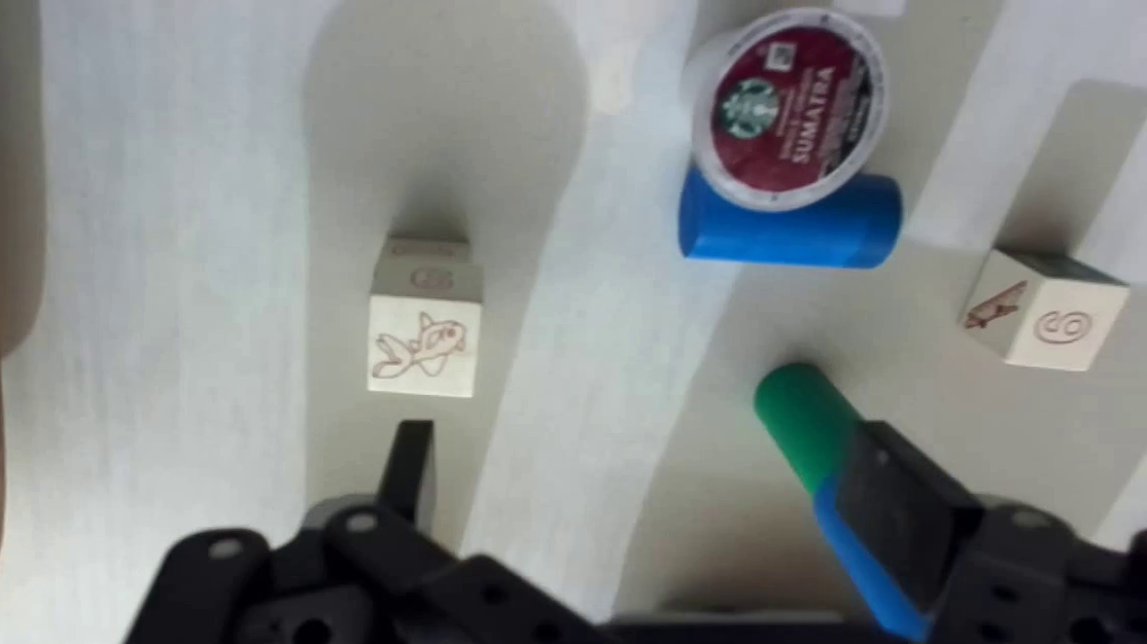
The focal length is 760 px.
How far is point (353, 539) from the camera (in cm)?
11.1
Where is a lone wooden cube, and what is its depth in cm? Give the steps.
Location: (1049, 311)
Edges: (1014, 365), (1067, 256)
Apparent span = √((1067 − 1014)² + (365 − 256)²) = 121 px
True span ≈ 4.1 cm
Depth = focal length × true span ÷ apparent span = 760 × 4.1 ÷ 121 = 25.8 cm
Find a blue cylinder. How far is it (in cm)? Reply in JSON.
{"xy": [787, 221], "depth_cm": 21.9}
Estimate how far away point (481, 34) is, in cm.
22.3
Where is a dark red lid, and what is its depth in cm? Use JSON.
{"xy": [792, 108], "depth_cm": 19.1}
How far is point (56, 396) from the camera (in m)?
0.28
